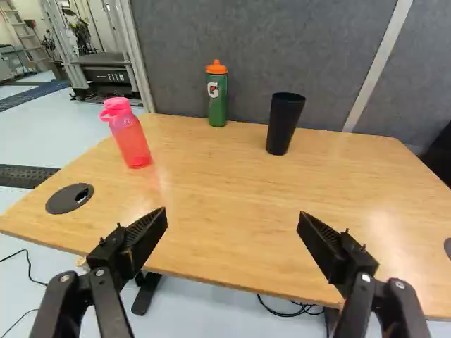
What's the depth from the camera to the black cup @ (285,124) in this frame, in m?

0.460 metres

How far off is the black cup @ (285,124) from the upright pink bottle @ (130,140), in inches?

15.7 inches

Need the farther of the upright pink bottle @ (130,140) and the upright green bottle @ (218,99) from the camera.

the upright green bottle

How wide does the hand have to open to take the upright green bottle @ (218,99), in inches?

2.8 inches

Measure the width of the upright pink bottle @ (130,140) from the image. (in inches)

2.7 inches

